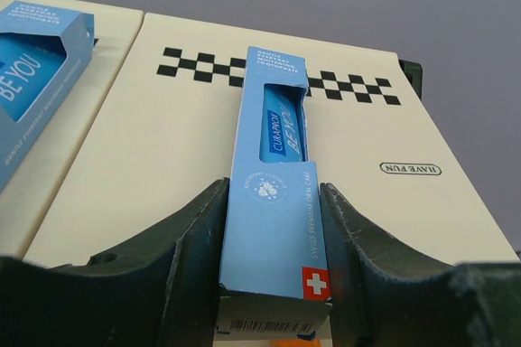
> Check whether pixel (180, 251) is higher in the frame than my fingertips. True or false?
False
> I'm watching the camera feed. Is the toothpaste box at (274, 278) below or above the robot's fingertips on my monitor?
Below
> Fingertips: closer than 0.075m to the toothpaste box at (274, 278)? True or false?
True
